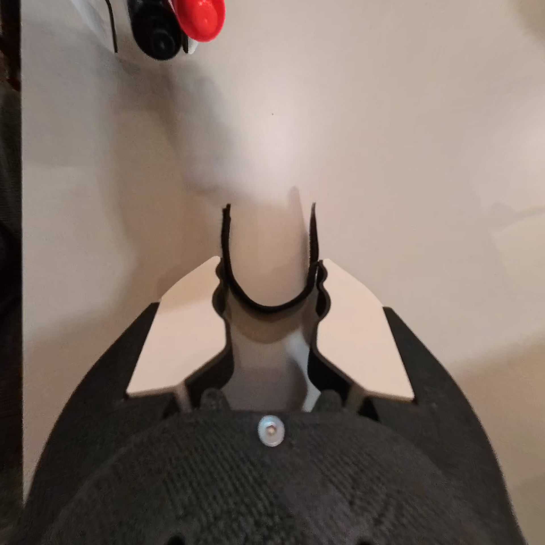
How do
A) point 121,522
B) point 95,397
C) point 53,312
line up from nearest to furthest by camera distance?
point 121,522
point 95,397
point 53,312

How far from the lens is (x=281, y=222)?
158 mm

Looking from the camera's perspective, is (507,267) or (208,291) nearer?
(208,291)

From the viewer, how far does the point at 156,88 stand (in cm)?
16.7

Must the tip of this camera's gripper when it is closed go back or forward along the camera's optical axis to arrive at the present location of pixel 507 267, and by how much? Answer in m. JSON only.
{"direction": "forward", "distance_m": 0.023}

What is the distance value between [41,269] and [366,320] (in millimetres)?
180

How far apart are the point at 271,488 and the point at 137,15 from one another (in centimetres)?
14.7

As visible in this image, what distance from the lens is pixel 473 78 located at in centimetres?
20.2

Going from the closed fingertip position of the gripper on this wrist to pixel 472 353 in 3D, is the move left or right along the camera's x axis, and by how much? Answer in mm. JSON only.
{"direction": "right", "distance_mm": 134}

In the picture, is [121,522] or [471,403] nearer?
[121,522]

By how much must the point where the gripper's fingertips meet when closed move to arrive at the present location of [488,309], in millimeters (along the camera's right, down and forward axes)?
(152, 33, 15)

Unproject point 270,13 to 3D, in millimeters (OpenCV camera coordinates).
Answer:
(-2, -218, 192)

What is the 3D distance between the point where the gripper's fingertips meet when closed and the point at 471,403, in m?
0.157

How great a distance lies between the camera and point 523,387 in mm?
152

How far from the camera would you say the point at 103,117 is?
15.9 cm

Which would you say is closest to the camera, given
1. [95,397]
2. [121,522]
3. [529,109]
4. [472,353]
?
[121,522]

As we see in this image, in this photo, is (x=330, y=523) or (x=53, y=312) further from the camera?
(x=53, y=312)

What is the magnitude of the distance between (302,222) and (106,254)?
12.7cm

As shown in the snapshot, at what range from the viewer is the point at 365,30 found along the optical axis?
0.656ft

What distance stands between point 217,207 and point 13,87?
4.202 feet

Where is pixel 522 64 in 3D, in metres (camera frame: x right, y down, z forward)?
(0.231, -0.193, 0.212)

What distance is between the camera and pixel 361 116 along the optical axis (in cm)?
18.2

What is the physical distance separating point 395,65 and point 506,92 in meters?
0.103

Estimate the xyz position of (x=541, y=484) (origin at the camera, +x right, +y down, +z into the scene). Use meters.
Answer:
(0.166, 0.131, 0.141)

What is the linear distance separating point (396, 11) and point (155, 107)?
235mm

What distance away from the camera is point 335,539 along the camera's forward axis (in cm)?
3.7

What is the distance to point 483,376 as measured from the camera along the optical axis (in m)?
0.151
